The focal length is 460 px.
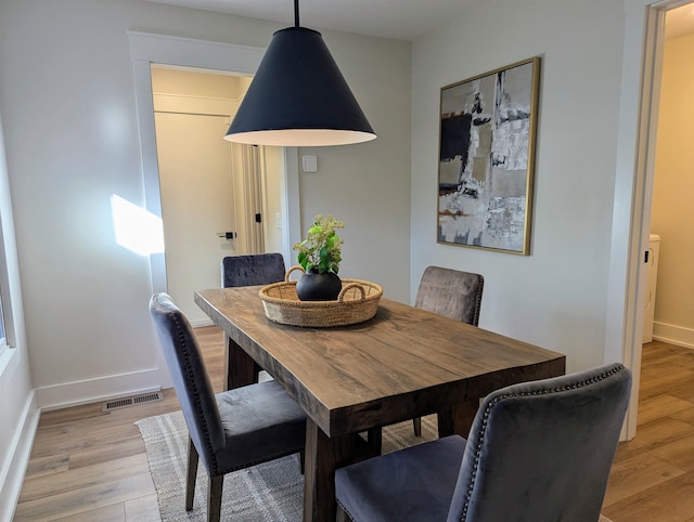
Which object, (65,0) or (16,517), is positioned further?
(65,0)

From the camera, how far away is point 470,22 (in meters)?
3.06

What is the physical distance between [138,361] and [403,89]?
9.15 ft

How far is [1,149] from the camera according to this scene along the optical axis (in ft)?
8.00

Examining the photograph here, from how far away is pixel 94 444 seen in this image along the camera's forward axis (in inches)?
93.8

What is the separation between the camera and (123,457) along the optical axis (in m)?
2.26

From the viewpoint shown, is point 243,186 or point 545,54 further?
point 243,186

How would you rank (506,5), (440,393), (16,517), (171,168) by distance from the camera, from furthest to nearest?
(171,168) → (506,5) → (16,517) → (440,393)

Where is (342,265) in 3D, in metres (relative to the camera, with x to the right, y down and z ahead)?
(-0.04, 0.04, 3.62)

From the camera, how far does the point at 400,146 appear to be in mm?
3707

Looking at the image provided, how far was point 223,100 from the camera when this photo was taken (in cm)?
446

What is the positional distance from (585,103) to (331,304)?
1733 millimetres

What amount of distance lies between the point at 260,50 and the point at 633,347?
284 cm

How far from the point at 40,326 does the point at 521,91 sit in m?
3.14

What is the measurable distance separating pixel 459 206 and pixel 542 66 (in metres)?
1.01

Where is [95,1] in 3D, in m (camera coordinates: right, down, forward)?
(-1.44, -1.49, 2.65)

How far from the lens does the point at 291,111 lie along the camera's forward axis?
152 centimetres

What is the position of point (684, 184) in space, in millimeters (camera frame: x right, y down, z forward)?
(2769, -627, 3773)

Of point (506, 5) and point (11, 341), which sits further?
point (506, 5)

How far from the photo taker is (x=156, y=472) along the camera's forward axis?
2.12 metres

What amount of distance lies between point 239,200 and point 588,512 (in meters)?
4.13

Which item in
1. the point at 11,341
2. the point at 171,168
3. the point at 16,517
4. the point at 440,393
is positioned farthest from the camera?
the point at 171,168

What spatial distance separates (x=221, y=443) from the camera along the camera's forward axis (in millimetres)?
1475
